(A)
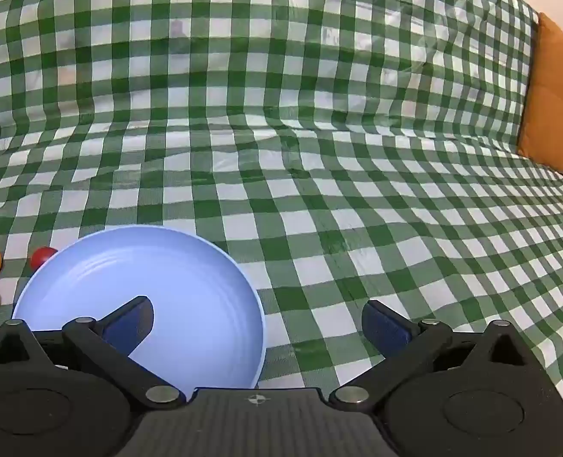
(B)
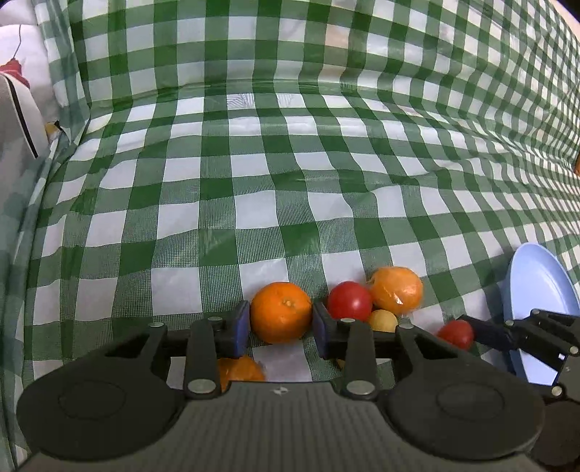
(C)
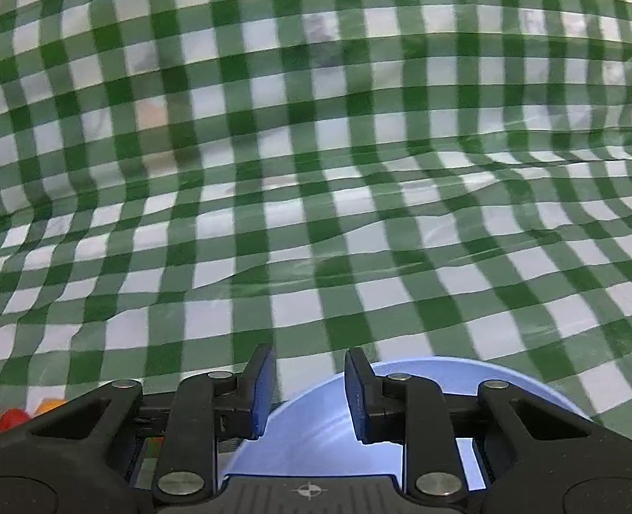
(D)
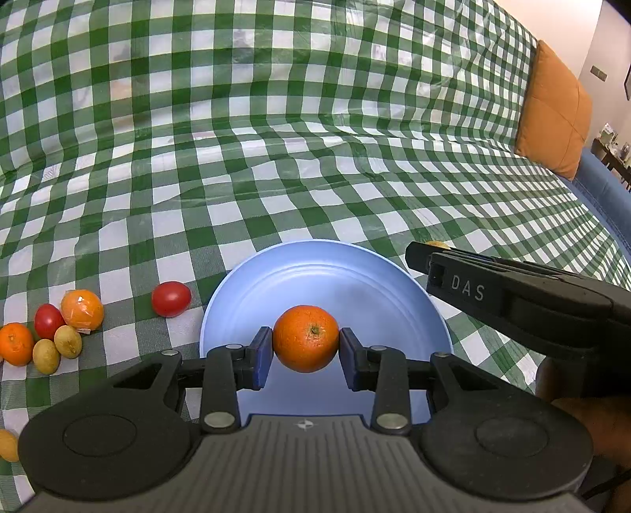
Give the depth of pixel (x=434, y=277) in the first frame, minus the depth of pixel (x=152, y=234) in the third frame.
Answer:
-2.6 inches
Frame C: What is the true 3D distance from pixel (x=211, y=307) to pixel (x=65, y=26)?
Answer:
About 12.6 inches
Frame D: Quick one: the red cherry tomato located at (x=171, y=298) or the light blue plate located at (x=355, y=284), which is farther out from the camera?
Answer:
The light blue plate
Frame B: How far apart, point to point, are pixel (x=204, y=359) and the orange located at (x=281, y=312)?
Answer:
About 2.7 inches
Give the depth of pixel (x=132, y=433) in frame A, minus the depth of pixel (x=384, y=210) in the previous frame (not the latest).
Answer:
-12.7 inches
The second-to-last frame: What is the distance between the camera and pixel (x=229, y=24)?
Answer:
About 14.9 inches
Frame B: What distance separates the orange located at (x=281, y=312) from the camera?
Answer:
About 5.4 inches
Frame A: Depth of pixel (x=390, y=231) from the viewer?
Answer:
About 13.7 inches
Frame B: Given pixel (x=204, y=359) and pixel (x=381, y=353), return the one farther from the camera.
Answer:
Pixel (x=381, y=353)
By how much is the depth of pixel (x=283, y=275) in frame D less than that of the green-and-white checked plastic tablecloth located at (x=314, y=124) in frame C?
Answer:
7.1 inches
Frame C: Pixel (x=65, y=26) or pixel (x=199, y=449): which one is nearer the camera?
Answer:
Pixel (x=199, y=449)
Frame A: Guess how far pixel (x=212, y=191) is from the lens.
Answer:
About 13.9 inches
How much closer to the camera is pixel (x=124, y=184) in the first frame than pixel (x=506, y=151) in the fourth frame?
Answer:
13.4 inches
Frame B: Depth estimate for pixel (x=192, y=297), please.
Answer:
About 6.4 inches
